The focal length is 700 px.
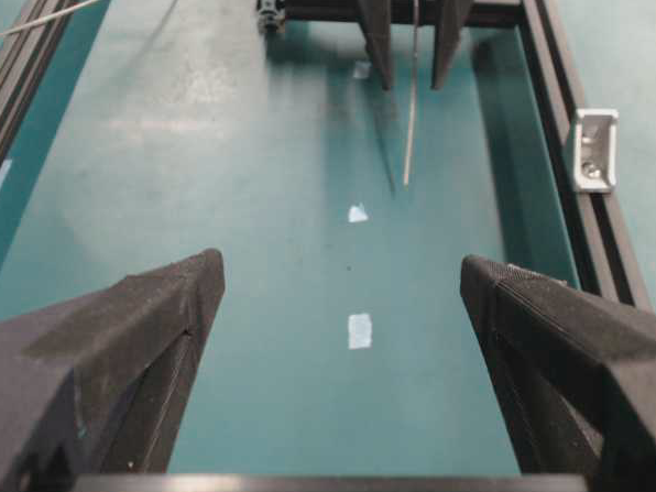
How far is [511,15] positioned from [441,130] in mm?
99

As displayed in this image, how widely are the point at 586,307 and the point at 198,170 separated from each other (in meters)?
0.294

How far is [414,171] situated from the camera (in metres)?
0.388

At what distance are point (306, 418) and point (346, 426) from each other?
0.017 m

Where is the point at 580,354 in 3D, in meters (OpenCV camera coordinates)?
(0.035, 0.015, 0.098)

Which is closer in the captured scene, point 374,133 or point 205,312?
point 205,312

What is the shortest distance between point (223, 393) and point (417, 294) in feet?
0.334

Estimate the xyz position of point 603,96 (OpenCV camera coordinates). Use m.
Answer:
(0.171, -0.093, 0.433)

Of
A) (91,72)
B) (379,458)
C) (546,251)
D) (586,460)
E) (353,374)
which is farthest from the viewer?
(91,72)

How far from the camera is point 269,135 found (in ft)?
1.317

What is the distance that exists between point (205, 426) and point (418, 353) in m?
0.098

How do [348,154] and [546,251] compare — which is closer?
[546,251]

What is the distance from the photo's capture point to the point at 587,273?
1.005 ft

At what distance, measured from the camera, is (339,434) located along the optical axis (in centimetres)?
28.9

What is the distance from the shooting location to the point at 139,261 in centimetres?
34.2

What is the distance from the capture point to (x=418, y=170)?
1.274 ft

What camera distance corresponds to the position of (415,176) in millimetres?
385

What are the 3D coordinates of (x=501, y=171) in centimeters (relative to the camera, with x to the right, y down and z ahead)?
(9.6, -4.1, 38.8)

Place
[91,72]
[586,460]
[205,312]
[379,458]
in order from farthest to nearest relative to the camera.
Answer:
[91,72]
[379,458]
[205,312]
[586,460]

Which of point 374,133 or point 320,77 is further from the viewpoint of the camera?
point 320,77

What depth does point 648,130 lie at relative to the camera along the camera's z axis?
0.412m

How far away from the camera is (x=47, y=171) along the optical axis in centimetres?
37.9

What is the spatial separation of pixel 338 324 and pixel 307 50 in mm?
211
